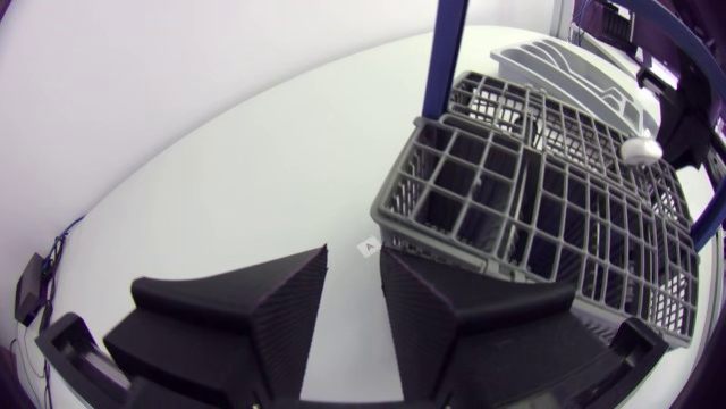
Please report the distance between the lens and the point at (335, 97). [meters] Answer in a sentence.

Relative to the camera, the point at (335, 97) sits at a depth of 0.389 meters.

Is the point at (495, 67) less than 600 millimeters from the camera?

Yes

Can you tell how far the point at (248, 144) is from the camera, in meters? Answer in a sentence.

Along the camera's viewing axis, the point at (248, 144) is 0.343 meters out.

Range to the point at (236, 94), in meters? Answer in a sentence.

From where the picture was taken, the point at (236, 94) is about 0.434 meters away.

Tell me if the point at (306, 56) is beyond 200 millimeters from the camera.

Yes

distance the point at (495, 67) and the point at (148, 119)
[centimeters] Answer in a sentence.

The distance from the point at (495, 67) to the point at (148, 119) is 66.0 centimeters.

